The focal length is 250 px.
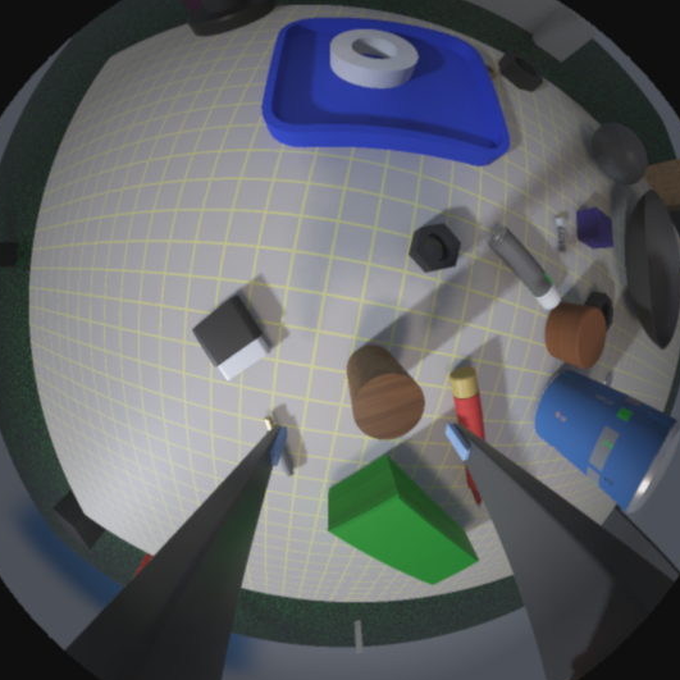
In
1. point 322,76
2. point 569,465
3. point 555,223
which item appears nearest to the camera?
point 322,76

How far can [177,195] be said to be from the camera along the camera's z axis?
5.05 inches

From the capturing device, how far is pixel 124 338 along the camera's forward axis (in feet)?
0.476

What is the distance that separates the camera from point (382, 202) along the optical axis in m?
0.135

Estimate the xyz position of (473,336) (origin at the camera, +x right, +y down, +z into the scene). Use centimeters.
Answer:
(8.7, -0.3, 15.1)

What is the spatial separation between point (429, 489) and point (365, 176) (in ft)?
0.763

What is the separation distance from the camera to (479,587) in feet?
4.253

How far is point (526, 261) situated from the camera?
0.409 feet

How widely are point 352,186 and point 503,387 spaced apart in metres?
0.171

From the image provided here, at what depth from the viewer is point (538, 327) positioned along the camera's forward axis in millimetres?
151

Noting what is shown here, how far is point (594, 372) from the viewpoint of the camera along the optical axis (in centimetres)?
16.2

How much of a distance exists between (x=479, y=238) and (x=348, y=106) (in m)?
0.123

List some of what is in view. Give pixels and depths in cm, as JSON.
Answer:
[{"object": "cylinder", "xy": [383, 393], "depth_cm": 9.9}, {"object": "block", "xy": [397, 523], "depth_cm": 12.7}, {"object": "plug", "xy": [286, 456], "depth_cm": 15.6}, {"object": "battery", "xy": [525, 268], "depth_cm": 12.7}, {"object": "marker", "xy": [468, 411], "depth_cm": 14.3}, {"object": "nut", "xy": [443, 240], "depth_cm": 13.3}]

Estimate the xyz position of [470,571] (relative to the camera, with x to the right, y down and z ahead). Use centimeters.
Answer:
(18.3, 32.1, 21.5)

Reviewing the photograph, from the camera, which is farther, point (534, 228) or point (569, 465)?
point (569, 465)

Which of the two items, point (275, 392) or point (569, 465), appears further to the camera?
point (569, 465)

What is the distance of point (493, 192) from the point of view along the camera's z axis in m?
0.133

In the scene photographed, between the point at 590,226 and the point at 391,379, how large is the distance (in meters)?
0.214
